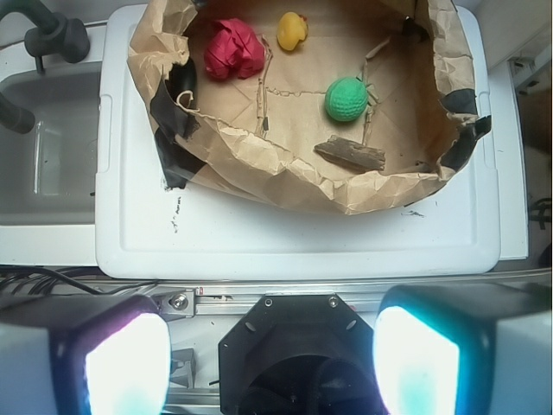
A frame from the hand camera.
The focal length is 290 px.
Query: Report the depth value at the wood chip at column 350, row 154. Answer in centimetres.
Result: ~27.2 centimetres
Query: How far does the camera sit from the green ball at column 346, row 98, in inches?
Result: ~10.2 inches
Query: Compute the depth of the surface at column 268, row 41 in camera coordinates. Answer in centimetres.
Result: ~29.3 centimetres
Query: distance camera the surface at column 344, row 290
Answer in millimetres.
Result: ~279 millimetres
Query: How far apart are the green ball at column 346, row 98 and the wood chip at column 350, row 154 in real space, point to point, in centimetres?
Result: ~5.1 centimetres
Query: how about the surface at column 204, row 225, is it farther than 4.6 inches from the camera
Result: yes
